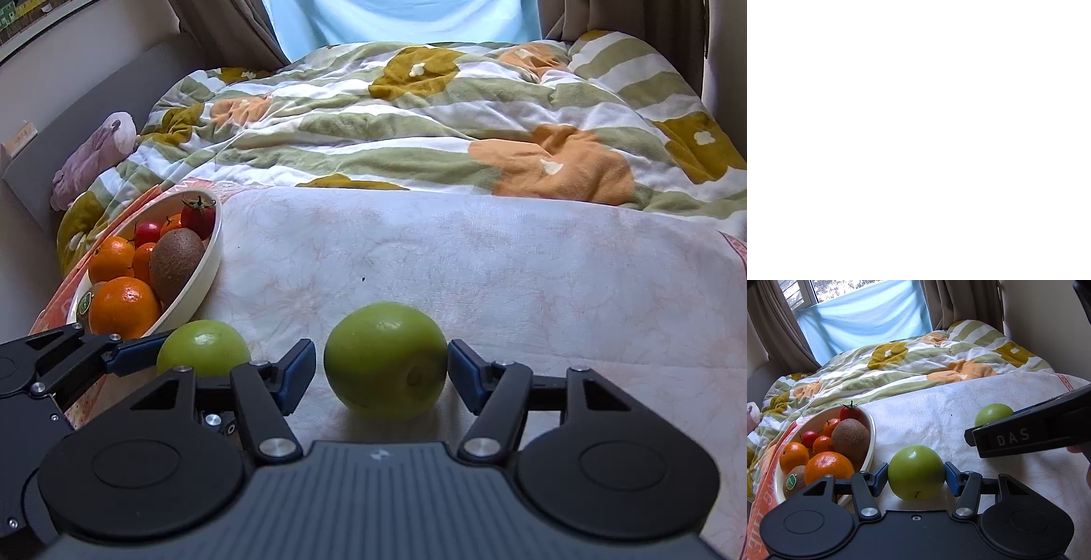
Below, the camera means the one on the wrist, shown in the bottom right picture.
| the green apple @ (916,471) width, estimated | 4.9 cm |
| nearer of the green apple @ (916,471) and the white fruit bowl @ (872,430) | the green apple |
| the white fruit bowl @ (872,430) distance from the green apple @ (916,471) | 9.4 cm |
